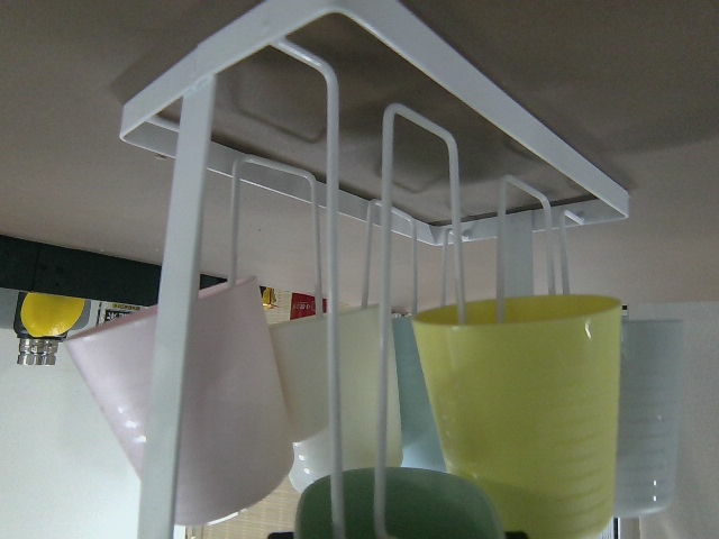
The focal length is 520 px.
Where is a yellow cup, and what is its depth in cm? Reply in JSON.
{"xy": [522, 387], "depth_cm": 16.8}
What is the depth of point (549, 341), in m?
0.17
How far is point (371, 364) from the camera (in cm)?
23.7
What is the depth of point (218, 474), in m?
0.18
